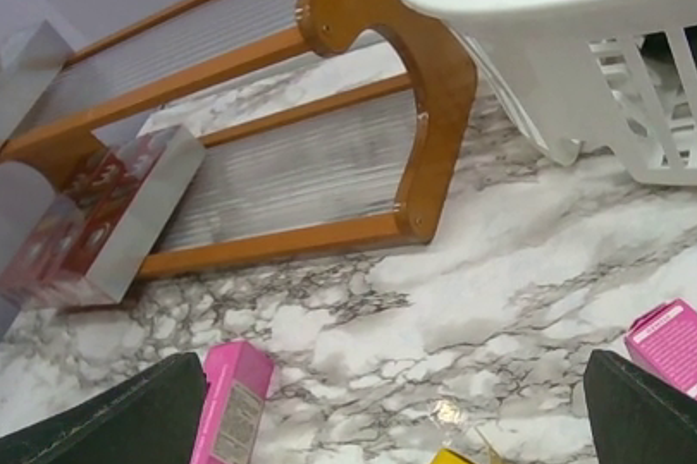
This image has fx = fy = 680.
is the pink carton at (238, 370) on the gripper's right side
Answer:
nope
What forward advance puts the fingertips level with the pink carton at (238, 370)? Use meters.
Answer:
0.167m
